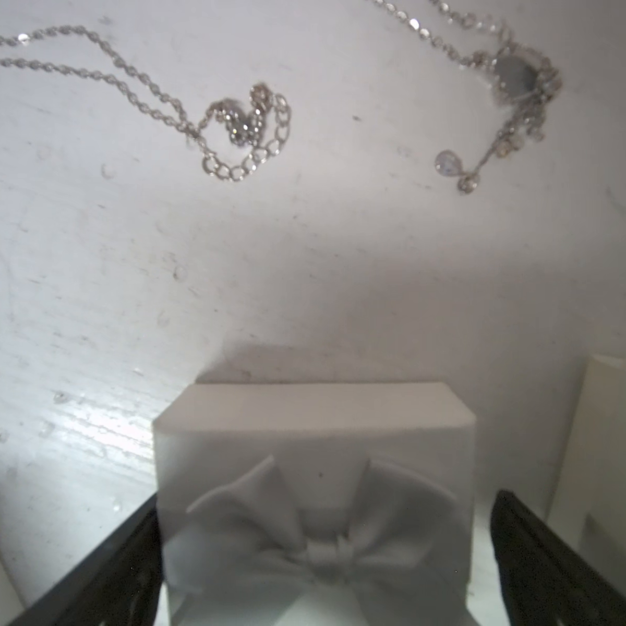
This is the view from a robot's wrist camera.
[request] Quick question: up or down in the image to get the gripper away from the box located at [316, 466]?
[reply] down
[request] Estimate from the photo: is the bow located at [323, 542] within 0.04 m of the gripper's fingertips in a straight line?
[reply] yes
